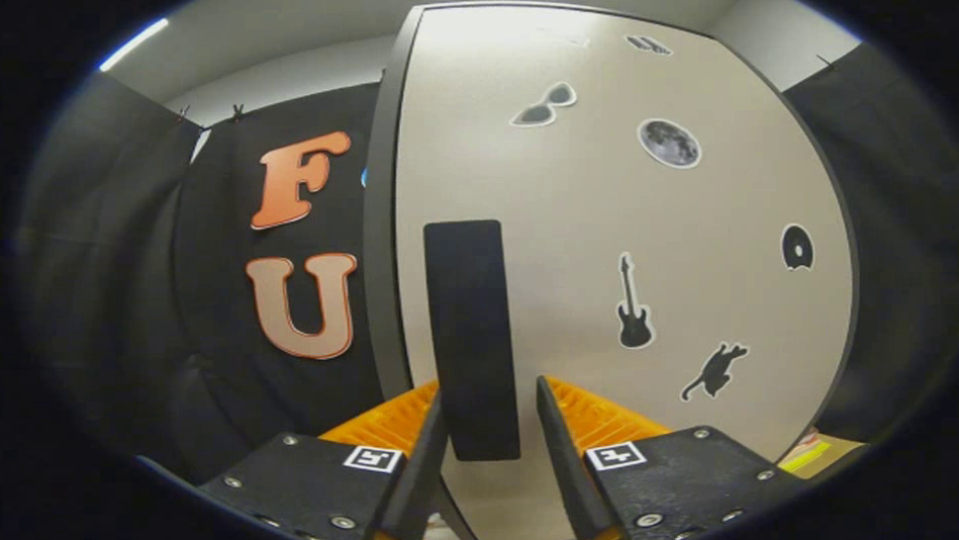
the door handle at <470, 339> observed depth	127 millimetres.
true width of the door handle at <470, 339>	32 millimetres.
